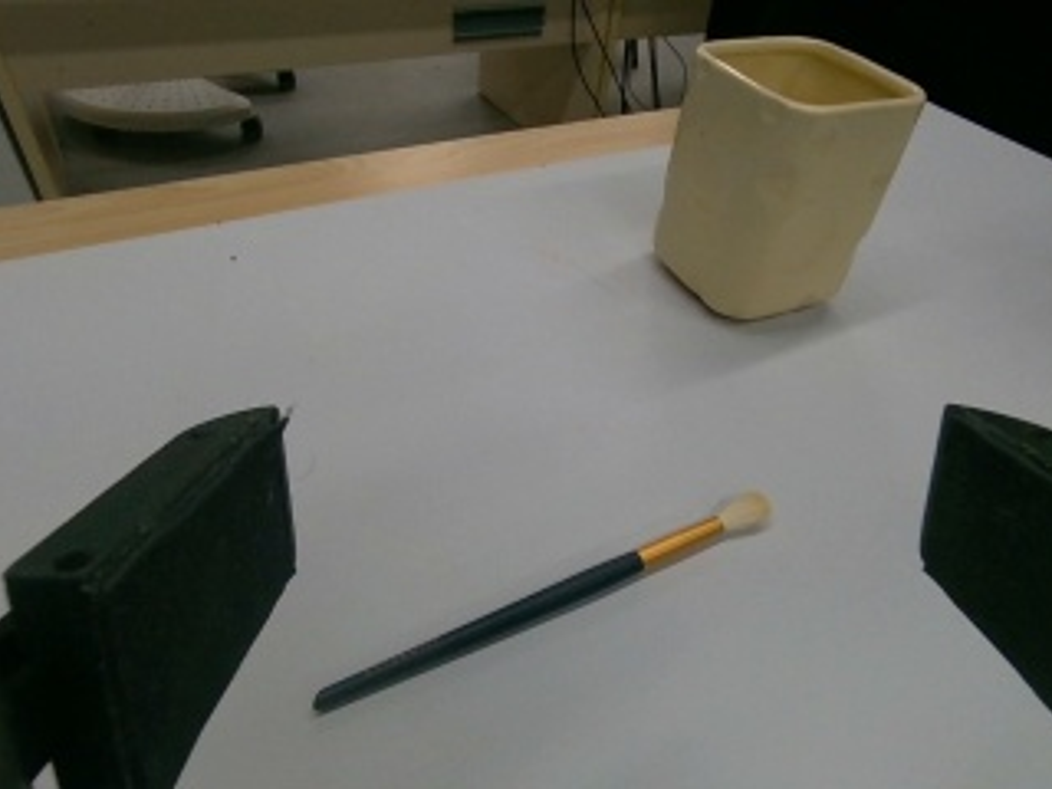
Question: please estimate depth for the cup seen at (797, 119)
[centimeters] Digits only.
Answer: 27.9

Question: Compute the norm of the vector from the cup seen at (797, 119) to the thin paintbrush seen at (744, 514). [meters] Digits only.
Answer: 0.155

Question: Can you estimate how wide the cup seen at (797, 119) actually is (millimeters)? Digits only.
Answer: 99

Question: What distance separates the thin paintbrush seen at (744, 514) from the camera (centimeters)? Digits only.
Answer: 25.5

